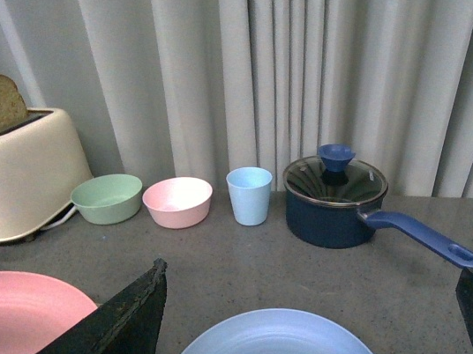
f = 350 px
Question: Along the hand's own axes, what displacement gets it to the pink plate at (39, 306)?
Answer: Go 29.1 centimetres to the left, 24.5 centimetres down and 21.3 centimetres forward.

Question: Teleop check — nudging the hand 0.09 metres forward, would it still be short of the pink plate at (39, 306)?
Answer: yes

